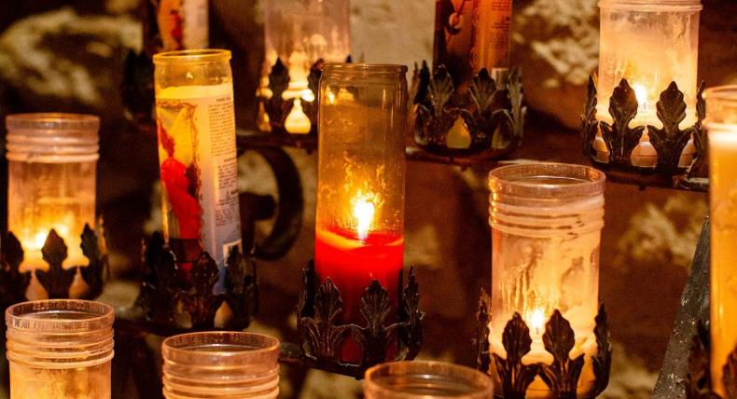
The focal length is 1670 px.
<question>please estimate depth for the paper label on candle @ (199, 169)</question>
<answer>3.8 ft</answer>
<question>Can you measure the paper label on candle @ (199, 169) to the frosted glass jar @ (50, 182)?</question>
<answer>0.5 ft</answer>
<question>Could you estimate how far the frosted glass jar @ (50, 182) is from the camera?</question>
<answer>4.2 ft</answer>
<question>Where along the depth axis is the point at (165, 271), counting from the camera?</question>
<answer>3.9 ft</answer>
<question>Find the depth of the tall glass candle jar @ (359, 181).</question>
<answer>3.6 ft</answer>
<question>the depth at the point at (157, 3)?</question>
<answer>4.1 ft</answer>
